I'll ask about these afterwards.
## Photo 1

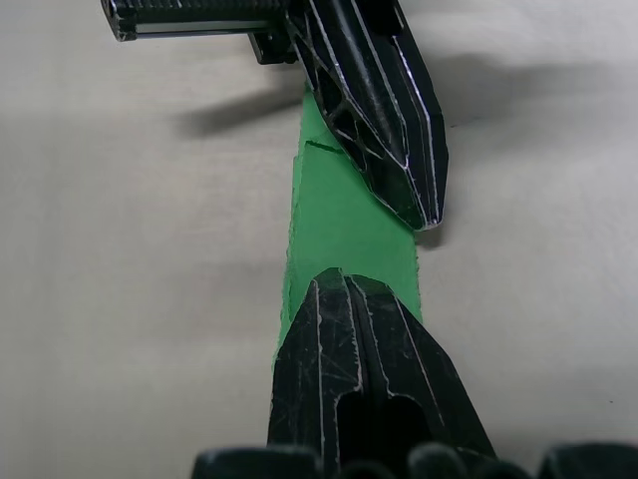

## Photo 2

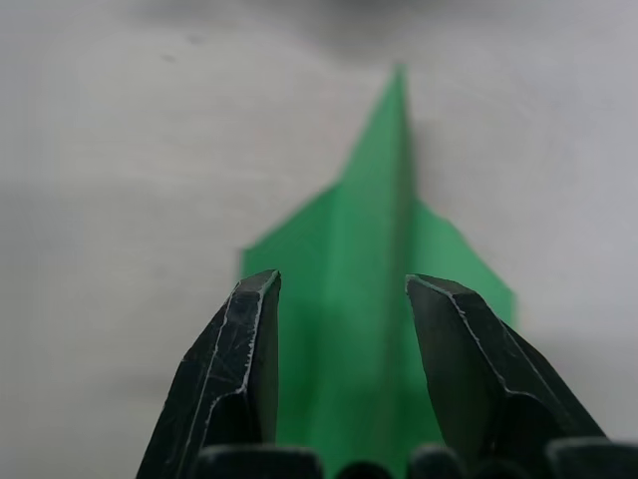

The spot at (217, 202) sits 13.6 centimetres from the camera.
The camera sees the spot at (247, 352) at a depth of 6.5 centimetres.
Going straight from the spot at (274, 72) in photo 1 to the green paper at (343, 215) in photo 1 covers 6.5 centimetres.
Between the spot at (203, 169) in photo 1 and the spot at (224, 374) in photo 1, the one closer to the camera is the spot at (224, 374) in photo 1.
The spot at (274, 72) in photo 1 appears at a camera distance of 14.1 centimetres.
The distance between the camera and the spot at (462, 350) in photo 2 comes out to 7.0 centimetres.
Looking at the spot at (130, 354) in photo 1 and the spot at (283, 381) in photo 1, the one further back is the spot at (130, 354) in photo 1.
